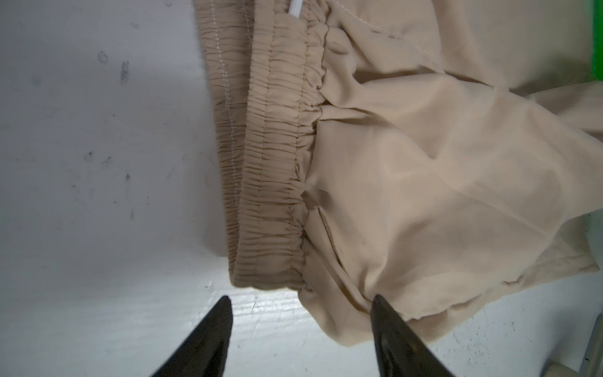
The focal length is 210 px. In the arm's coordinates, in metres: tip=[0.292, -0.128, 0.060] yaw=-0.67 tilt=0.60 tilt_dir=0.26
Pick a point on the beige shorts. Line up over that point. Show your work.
Beige shorts: pixel (411, 156)
Going straight down, the gripper lands at: (279, 280)
Gap right in the image ≈ 0.097 m
Gap up in the image ≈ 0.069 m
Image right, in the arm's axes = (cos(yaw), sin(yaw)) = (cos(-0.67), sin(-0.67)) = (0.784, -0.621)
Image up, in the arm's axes = (-sin(yaw), cos(yaw)) = (0.621, 0.784)
Move = gap right × image right + gap up × image up = 0.097 × (0.784, -0.621) + 0.069 × (0.621, 0.784) = (0.119, -0.006) m
Target = tip + move = (0.292, -0.128) + (0.119, -0.006) = (0.411, -0.134) m
Length of the move = √(0.119² + (-0.006)²) = 0.119 m
Lined up to begin with (within 0.02 m)? 0.119 ≥ 0.02, so no
